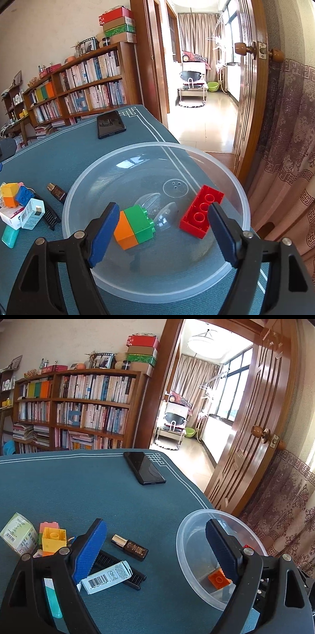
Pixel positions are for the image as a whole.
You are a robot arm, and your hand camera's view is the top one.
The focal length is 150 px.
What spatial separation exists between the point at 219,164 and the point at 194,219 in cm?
9.6

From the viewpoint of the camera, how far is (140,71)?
1.096 meters

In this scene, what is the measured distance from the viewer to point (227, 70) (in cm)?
341.2

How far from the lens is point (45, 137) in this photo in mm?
462

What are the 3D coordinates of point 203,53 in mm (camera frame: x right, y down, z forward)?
(1362, -3210, 3601)

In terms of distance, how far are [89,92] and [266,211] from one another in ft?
4.990

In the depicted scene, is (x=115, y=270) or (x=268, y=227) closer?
(x=115, y=270)

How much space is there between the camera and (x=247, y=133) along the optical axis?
52.3cm

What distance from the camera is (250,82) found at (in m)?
0.467

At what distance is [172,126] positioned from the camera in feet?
7.022

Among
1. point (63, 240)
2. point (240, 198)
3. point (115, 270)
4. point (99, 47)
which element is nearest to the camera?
point (63, 240)

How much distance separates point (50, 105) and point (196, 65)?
396.1 cm

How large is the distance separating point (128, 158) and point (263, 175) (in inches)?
22.17

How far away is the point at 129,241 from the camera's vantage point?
131 millimetres

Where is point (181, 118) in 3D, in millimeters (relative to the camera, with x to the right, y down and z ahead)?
(390, -625, 2346)

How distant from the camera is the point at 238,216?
0.472ft

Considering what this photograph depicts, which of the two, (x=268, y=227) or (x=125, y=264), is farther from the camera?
(x=268, y=227)
